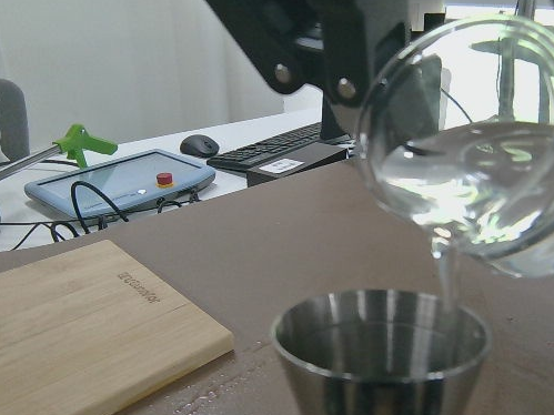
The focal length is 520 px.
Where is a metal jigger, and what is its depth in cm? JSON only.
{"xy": [381, 347], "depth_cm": 13.2}
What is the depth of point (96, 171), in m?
1.043
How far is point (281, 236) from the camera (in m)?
0.628
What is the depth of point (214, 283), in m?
0.527
